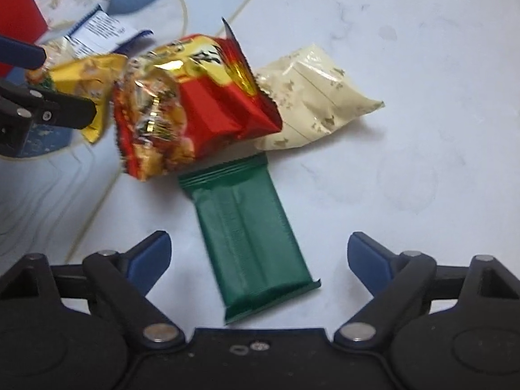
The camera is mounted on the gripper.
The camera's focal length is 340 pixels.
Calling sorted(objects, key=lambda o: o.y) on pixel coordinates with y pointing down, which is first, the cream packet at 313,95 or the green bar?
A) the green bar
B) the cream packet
B
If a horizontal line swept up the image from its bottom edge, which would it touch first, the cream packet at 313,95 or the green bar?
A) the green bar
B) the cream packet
A
